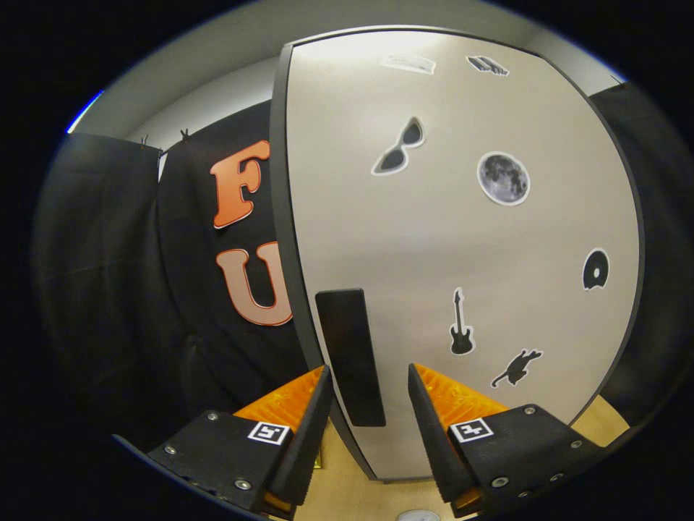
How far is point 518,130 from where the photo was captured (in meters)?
0.118

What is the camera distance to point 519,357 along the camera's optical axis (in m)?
0.139

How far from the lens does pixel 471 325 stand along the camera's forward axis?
0.476 feet

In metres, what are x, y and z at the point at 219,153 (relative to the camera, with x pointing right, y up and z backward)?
(-0.501, 0.469, -0.725)

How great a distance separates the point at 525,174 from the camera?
12.3 centimetres

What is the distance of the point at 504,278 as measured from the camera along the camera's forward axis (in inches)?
5.39

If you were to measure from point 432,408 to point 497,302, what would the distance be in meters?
0.101

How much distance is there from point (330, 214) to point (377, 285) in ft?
0.206

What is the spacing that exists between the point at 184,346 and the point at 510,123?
3.893 feet

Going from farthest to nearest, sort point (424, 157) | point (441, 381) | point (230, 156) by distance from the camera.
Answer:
1. point (230, 156)
2. point (424, 157)
3. point (441, 381)

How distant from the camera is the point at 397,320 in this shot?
154 mm

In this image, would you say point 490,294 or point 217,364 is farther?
point 217,364

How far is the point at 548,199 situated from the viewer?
121mm

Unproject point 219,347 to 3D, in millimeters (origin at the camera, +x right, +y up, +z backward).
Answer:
(-514, -381, -778)

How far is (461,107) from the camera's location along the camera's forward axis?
0.127m

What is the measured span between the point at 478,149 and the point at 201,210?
0.910m

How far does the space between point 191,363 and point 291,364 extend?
46.4cm

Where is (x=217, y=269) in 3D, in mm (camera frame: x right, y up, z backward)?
(-468, -32, -761)

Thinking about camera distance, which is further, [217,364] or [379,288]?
[217,364]

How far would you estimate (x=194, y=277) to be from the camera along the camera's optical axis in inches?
31.31

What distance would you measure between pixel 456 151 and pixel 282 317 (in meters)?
0.708

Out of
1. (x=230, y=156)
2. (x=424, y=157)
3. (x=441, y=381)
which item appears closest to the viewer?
(x=441, y=381)

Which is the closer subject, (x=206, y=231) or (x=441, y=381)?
(x=441, y=381)
